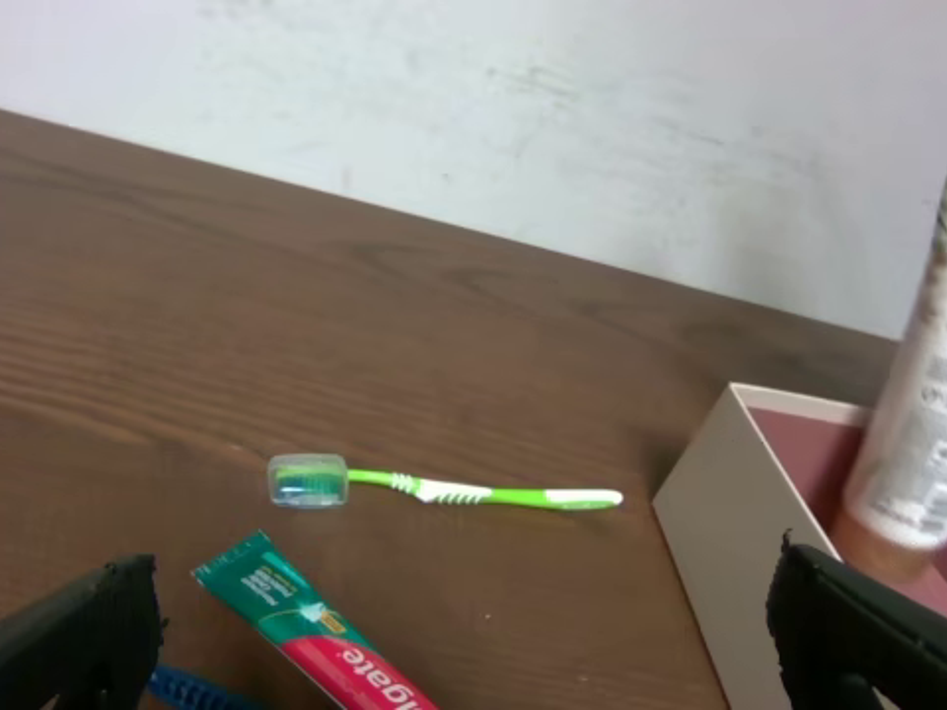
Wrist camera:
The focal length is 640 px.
> The green toothbrush seen at (310, 476): nearer than 60 cm to the end effector's fingertips?
a) No b) Yes
b)
> How far must I translate sideways so my jaws align with the red-green toothpaste tube seen at (247, 574)?
a) right: 8 cm b) left: 8 cm
b)
> What's the left-right separation from the fingertips to the box seen at (752, 486)?
a) right: 14 cm b) left: 14 cm
a)
